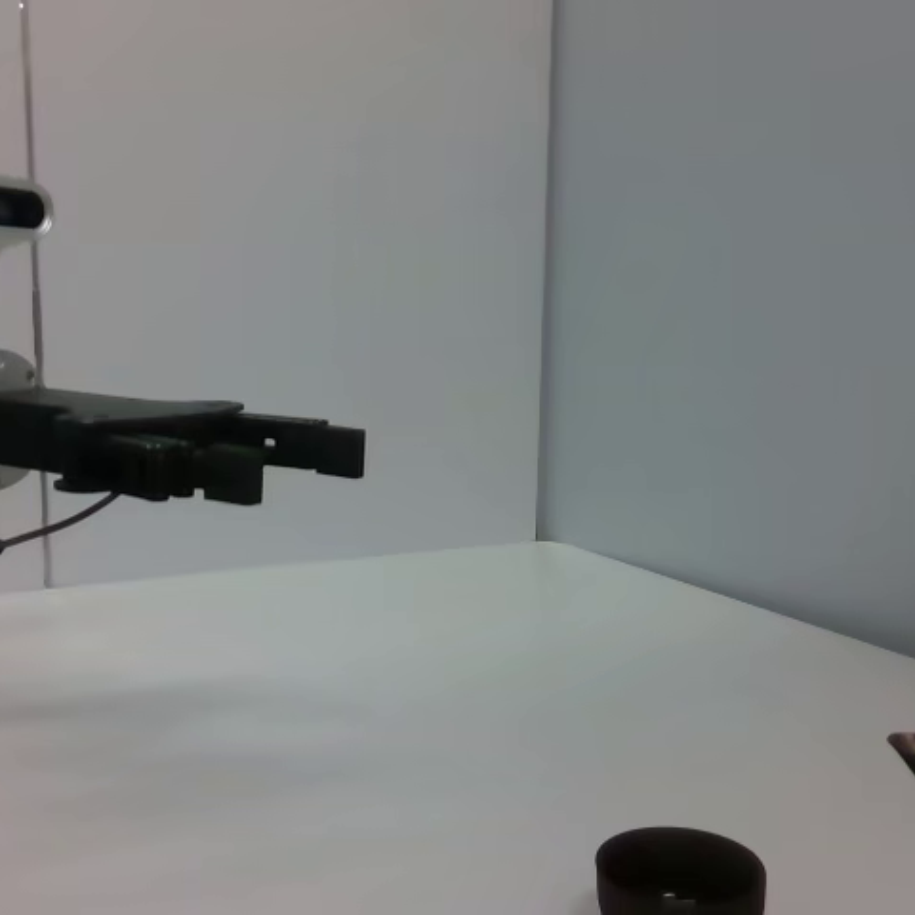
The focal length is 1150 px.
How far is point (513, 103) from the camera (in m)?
0.915
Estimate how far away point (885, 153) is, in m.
0.673
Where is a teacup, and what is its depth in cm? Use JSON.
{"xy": [679, 874], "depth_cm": 37.0}
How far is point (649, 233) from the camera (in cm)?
85.0
